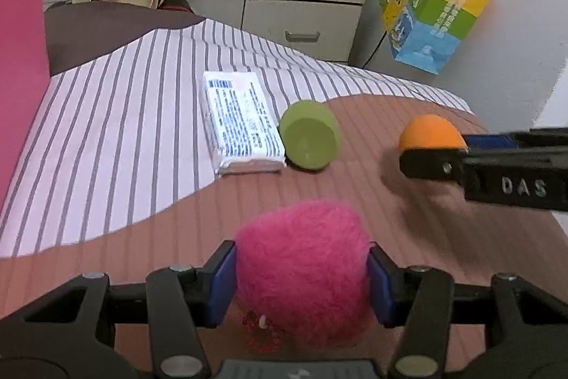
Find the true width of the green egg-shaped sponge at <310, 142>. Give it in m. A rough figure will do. 0.04 m.
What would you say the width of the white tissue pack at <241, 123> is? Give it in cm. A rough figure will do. 5 cm.
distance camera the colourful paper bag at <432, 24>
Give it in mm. 665 mm.
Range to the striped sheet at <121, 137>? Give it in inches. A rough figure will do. 10 in.
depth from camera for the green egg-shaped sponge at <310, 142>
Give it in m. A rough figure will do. 0.25 m.
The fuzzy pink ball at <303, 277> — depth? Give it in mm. 129 mm.
